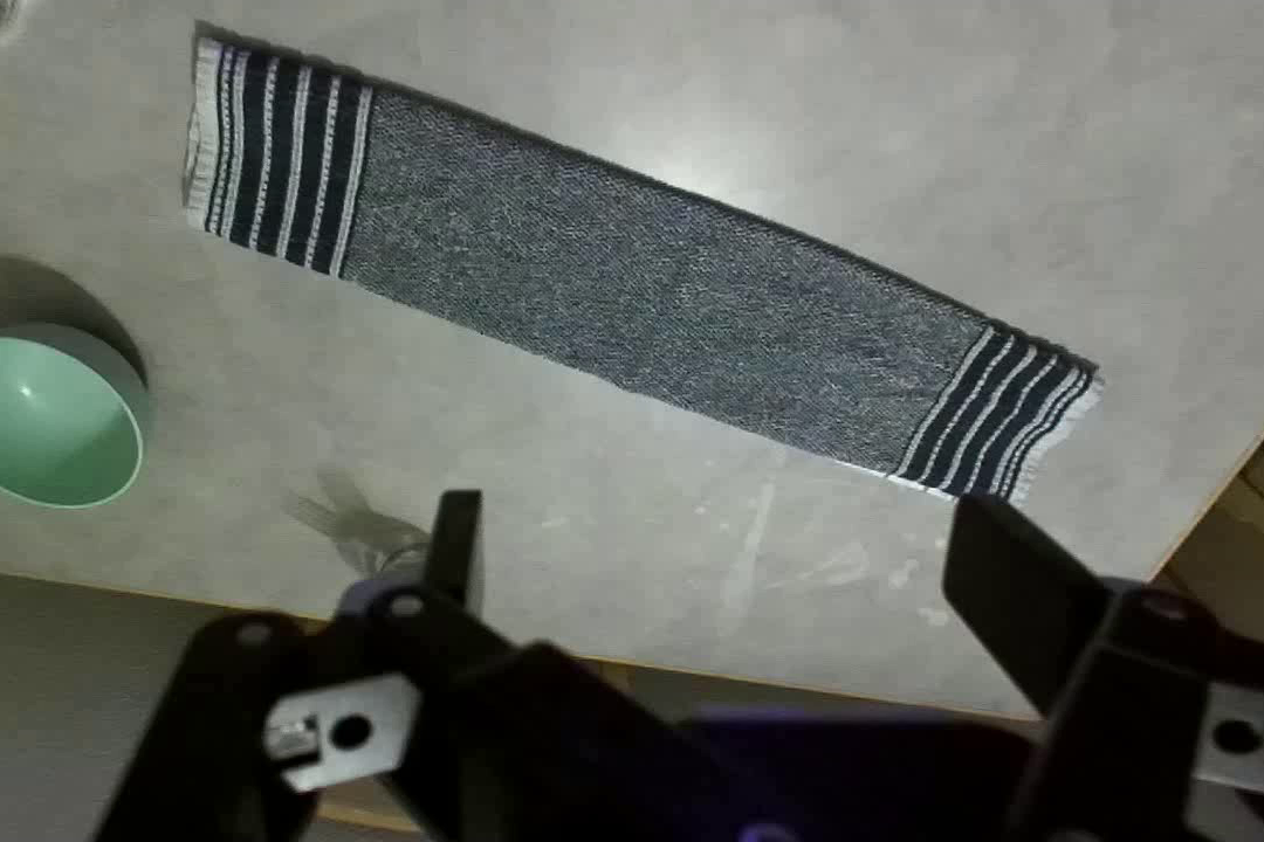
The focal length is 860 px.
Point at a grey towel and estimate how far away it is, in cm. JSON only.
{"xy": [365, 183], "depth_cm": 58.5}
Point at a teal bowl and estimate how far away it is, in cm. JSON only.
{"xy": [38, 399], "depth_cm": 68.5}
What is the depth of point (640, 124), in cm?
57.5
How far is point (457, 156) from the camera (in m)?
0.574
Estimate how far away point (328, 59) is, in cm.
55.9
